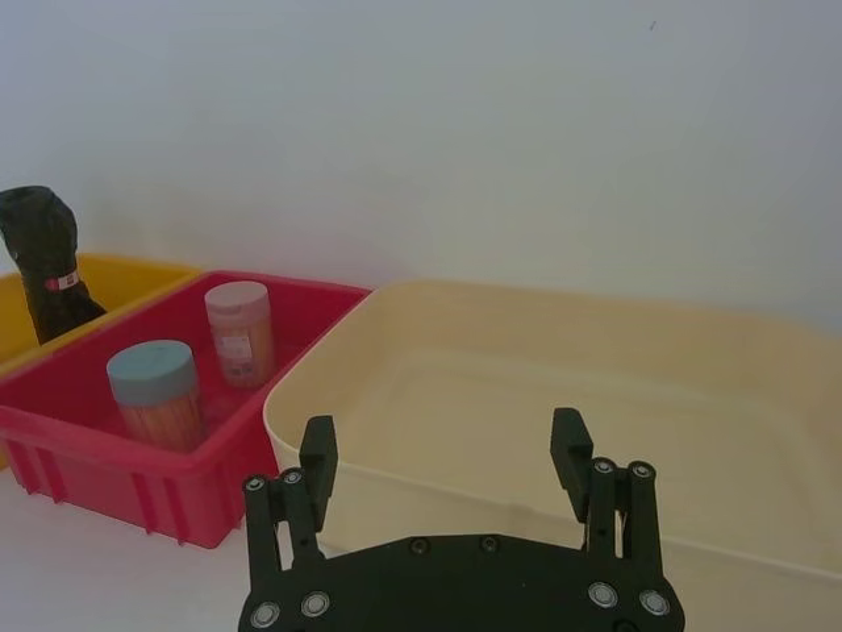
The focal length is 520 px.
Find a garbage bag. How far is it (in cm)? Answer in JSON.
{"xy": [36, 223], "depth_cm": 39.9}
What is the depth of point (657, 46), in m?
0.34
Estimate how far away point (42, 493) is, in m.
0.33
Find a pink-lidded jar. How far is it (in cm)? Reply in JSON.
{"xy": [238, 306], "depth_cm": 40.9}
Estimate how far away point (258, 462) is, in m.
0.32
